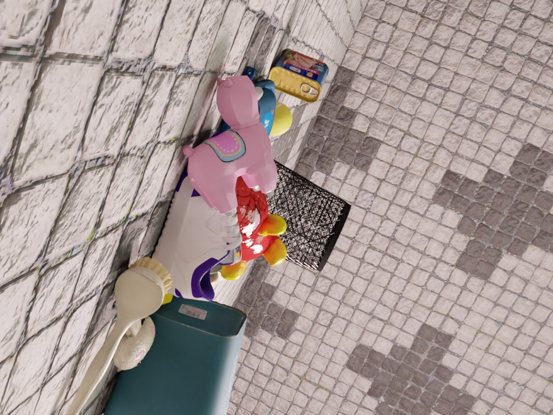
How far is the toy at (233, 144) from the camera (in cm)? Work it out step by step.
Opposite edges: (236, 75), (263, 192)
Real size across the view: about 14.9 cm
Size in the image = sqrt((263 - 236)^2 + (192 - 75)^2) = 120 px
Focal length: about 580 px
Depth = focal length * real size / size in the image = 580 * 14.9 / 120 = 72.0 cm
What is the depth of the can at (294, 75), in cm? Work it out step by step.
Opposite edges: (270, 70), (321, 90)
Real size across the view: about 10.0 cm
Size in the image = sqrt((321 - 270)^2 + (90 - 70)^2) = 55 px
Depth = focal length * real size / size in the image = 580 * 10.0 / 55 = 105.5 cm
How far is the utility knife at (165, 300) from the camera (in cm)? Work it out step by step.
Opposite edges: (114, 306), (173, 297)
Real size across the view: about 8.4 cm
Size in the image = sqrt((173 - 114)^2 + (306 - 297)^2) = 60 px
Depth = focal length * real size / size in the image = 580 * 8.4 / 60 = 81.2 cm
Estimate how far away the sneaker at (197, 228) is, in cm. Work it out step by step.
Opposite edges: (184, 171), (211, 300)
Real size across the view: about 18.2 cm
Size in the image = sqrt((211 - 184)^2 + (300 - 171)^2) = 132 px
Depth = focal length * real size / size in the image = 580 * 18.2 / 132 = 80.0 cm
